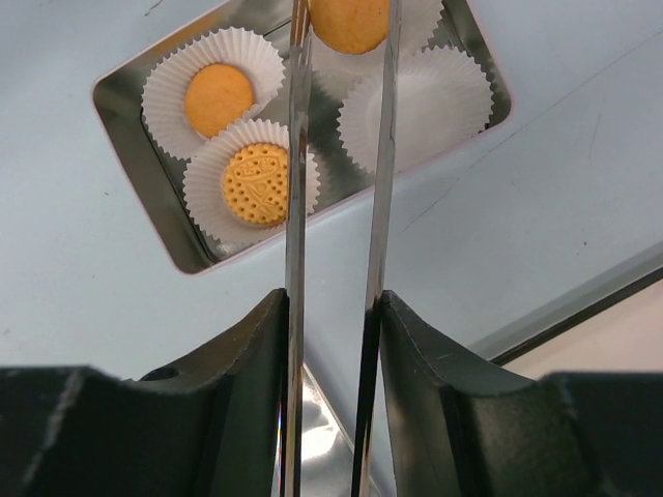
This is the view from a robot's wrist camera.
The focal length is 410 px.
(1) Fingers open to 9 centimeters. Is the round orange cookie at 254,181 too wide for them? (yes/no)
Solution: No
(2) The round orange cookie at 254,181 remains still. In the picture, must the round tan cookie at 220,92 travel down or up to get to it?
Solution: Down
